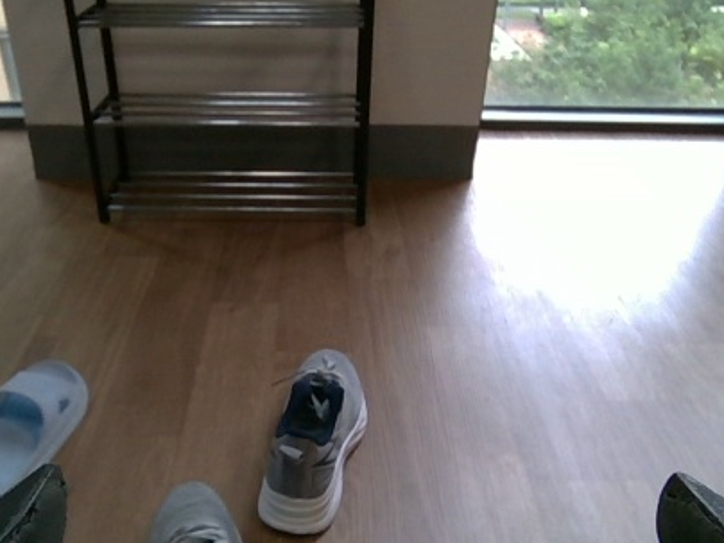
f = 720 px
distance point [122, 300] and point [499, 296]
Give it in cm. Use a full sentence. The distance of point [122, 300] from point [499, 296] is about 57.9 centimetres.
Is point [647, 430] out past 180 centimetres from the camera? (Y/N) N.
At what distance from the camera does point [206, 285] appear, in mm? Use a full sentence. From the viewpoint of this photo, point [206, 285] is 1107 millimetres away.
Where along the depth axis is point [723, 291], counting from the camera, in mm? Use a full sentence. The camera is separated from point [723, 291] by 1176 millimetres.
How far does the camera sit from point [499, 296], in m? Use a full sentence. The depth of point [499, 296] is 1.129 metres.
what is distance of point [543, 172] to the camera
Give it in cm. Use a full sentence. In camera coordinates, point [543, 172] has a depth of 159.1 centimetres.
